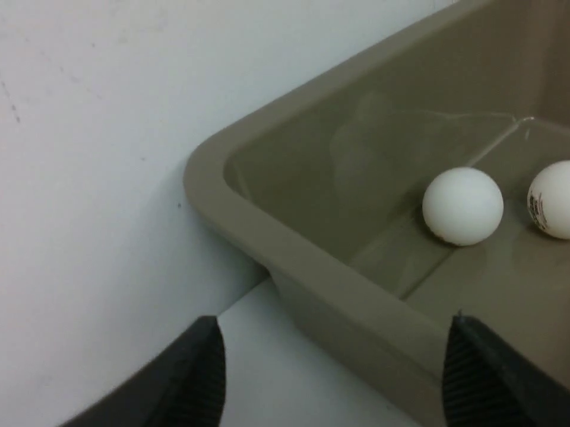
Question: Find the distance between point [439, 99] and the camera. (Unit: inches)
Answer: ~12 inches.

Question: what depth is point [273, 118] at
(Unit: inches)
Answer: ~8 inches.

Question: From where this photo was taken, how far away is point [330, 378]? (Unit: inches)
Answer: ~10 inches.

Question: Which one's further back, point [382, 166] or point [376, 294]?
Answer: Point [382, 166].

Question: how far apart point [44, 257] and point [439, 99]
(Unit: inches)
Answer: ~8 inches.

